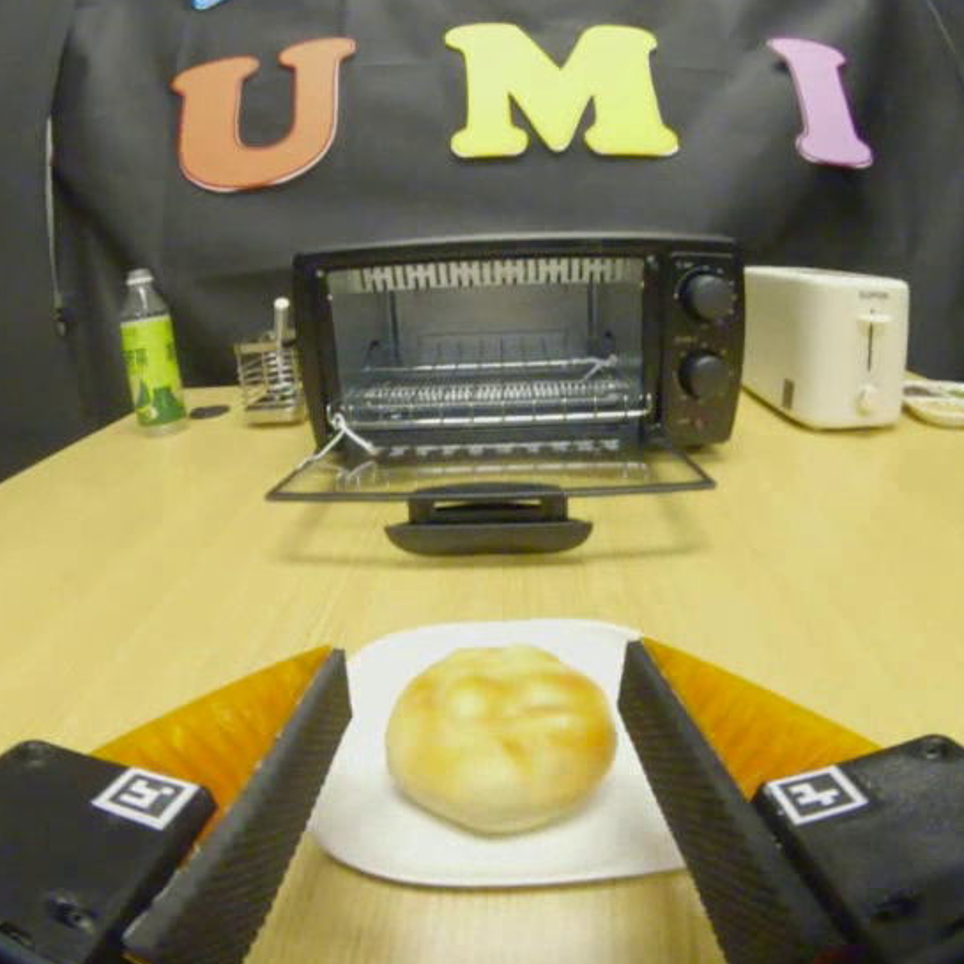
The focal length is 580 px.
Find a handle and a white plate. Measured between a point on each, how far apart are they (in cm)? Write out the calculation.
Handle: at (489, 520), depth ~ 30.7 cm
White plate: at (404, 828), depth ~ 13.8 cm
Offset across the image ~ 9.2 cm
Depth offset = 30.7 - 13.8 = 16.9 cm
Total distance = sqrt(offset across the image**2 + depth offset**2) = sqrt(9.2**2 + 16.9**2) = 19.2 cm
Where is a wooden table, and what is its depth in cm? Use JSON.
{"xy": [899, 581], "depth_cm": 25.2}
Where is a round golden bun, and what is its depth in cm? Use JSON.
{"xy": [501, 734], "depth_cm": 13.2}
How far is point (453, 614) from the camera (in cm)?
26.5
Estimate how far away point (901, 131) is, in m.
0.685
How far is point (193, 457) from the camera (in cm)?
52.1
